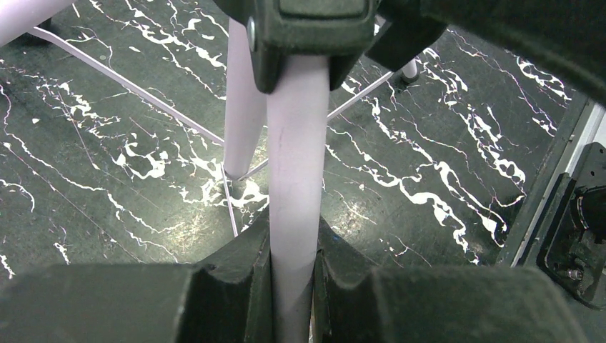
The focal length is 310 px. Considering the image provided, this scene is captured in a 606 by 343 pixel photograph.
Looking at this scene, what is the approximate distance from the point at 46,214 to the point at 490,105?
1.542 ft

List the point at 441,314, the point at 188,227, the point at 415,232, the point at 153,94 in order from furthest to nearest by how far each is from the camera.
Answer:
the point at 415,232, the point at 153,94, the point at 188,227, the point at 441,314

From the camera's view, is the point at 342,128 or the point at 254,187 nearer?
the point at 254,187

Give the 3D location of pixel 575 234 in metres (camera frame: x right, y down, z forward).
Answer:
(0.317, 0.069, 0.348)

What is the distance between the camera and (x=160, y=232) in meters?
0.25

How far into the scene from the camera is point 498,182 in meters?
0.35

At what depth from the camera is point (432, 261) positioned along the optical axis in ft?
1.00

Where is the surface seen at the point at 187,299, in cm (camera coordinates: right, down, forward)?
(-1.4, 1.6, 4.0)

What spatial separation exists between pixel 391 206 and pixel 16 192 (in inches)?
12.62

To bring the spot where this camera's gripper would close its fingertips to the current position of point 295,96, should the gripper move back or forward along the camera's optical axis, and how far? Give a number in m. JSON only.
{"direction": "back", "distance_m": 0.092}

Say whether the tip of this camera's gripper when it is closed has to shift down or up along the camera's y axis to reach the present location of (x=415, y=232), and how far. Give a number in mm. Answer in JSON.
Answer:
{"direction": "down", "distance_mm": 40}

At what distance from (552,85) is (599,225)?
19.5 centimetres

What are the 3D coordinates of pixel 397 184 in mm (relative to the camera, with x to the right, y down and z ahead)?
(103, 10, 317)

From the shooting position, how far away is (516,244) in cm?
33.5

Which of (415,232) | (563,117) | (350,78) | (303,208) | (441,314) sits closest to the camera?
(441,314)

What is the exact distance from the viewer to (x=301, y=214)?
7.4cm

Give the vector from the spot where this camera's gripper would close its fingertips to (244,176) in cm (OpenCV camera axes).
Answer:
(-4.5, -1.6, 12.5)

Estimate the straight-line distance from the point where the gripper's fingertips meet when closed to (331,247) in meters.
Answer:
0.06

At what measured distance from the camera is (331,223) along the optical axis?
0.29 metres

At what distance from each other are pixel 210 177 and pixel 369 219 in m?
0.15

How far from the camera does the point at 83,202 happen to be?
0.800 ft

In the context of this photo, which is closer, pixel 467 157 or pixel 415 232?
pixel 415 232

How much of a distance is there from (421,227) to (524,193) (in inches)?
5.83

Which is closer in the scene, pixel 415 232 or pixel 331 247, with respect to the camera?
pixel 331 247

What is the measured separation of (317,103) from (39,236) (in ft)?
0.88

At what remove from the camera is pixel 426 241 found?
1.014ft

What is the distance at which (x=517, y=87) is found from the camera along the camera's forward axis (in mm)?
397
